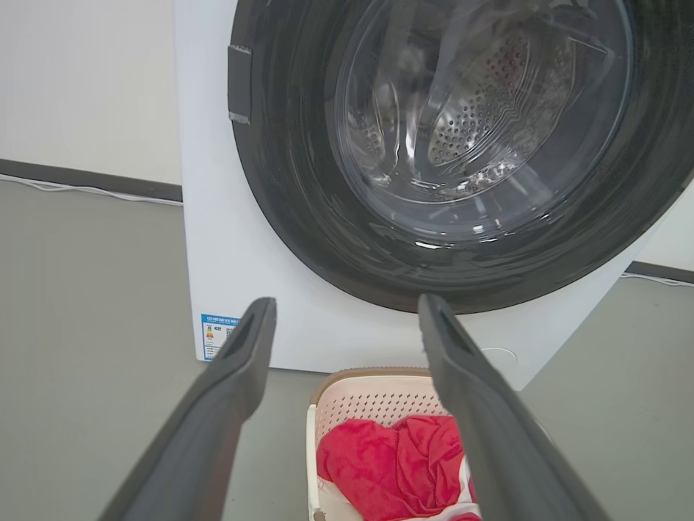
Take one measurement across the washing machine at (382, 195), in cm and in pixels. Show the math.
Physical span ≈ 55.5 cm
Opposite edges: (183, 195), (679, 195)
Apparent span = 679 − 183 = 496 px
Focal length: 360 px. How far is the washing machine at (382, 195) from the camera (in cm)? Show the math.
Distance = focal length × physical span / apparent span = 360 × 55.5 / 496 = 40.3 cm
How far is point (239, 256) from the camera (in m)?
0.466
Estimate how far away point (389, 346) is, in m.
0.585
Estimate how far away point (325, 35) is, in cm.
31.6
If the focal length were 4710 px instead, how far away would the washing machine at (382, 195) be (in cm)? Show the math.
Distance = focal length × physical span / apparent span = 4710 × 55.5 / 496 = 527.0 cm
